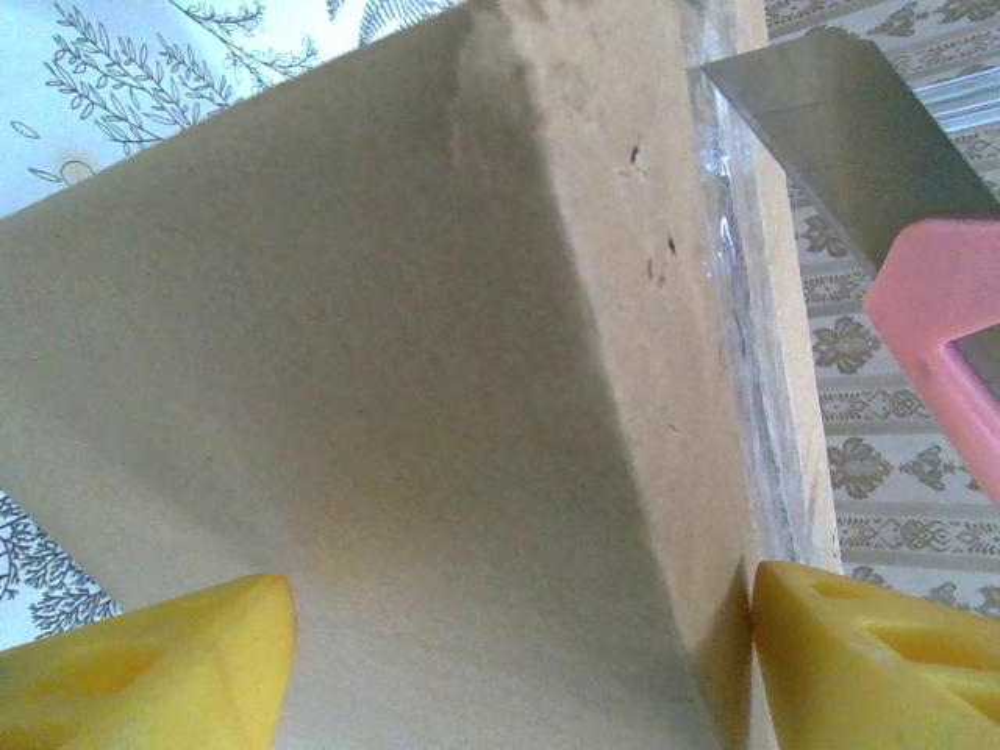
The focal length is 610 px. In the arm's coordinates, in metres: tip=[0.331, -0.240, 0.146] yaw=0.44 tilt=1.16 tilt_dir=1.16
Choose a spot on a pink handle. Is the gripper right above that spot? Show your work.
Pink handle: pixel (935, 289)
Where the gripper would land: (155, 566)
Error right in the image ≈ 0.016 m
Error up in the image ≈ 0.043 m
Image right, in the arm's axes = (cos(yaw), sin(yaw)) = (cos(0.44), sin(0.44)) = (0.905, 0.426)
Image up, in the arm's axes = (-sin(yaw), cos(yaw)) = (-0.426, 0.905)
Move = error right × image right + error up × image up = 0.016 × (0.905, 0.426) + 0.043 × (-0.426, 0.905) = (-0.004, 0.046) m
Target = tip + move = (0.331, -0.240) + (-0.004, 0.046) = (0.327, -0.194) m
Distance to move = √((-0.004)² + 0.046²) = 0.046 m
Lined up (within 0.02 m)? 0.046 ≥ 0.02, so no
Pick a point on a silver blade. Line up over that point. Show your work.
Silver blade: pixel (886, 136)
Where the gripper would land: (155, 566)
Error right in the image ≈ 0.005 m
Error up in the image ≈ 0.063 m
Image right, in the arm's axes = (cos(yaw), sin(yaw)) = (cos(0.44), sin(0.44)) = (0.905, 0.426)
Image up, in the arm's axes = (-sin(yaw), cos(yaw)) = (-0.426, 0.905)
Move = error right × image right + error up × image up = 0.005 × (0.905, 0.426) + 0.063 × (-0.426, 0.905) = (-0.022, 0.059) m
Target = tip + move = (0.331, -0.240) + (-0.022, 0.059) = (0.309, -0.181) m
Distance to move = √((-0.022)² + 0.059²) = 0.063 m
Lined up to begin with (within 0.02 m)? 0.063 ≥ 0.02, so no
